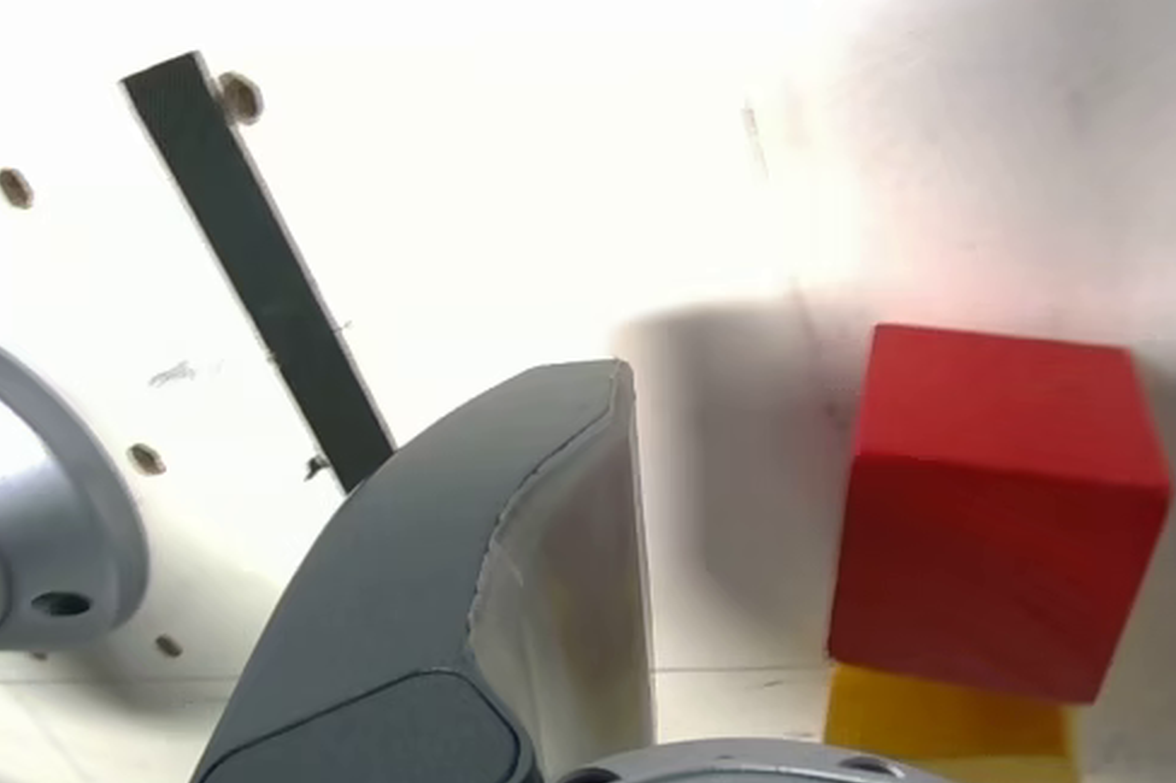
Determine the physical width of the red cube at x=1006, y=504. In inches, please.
1.5 in

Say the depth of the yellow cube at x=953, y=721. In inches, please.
5.8 in

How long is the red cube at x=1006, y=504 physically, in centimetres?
5.4 cm

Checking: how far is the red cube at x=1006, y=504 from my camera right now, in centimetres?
12.3 cm

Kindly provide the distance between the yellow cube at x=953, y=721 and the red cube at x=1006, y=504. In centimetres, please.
4.3 cm

